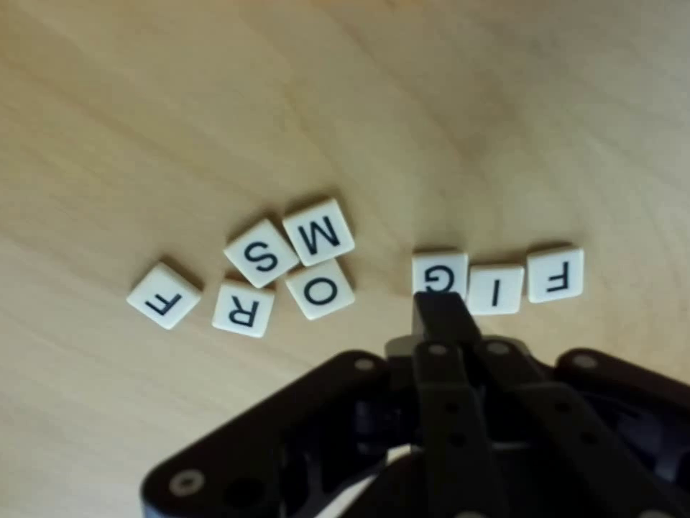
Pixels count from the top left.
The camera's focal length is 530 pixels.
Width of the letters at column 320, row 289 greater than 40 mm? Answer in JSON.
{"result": false}

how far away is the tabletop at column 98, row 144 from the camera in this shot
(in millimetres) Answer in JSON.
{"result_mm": 157}

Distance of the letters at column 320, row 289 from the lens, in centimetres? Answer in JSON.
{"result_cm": 17.8}

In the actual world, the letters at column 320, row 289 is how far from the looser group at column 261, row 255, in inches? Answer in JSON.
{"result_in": 0.9}

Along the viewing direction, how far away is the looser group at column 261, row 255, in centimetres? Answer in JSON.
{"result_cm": 17.2}

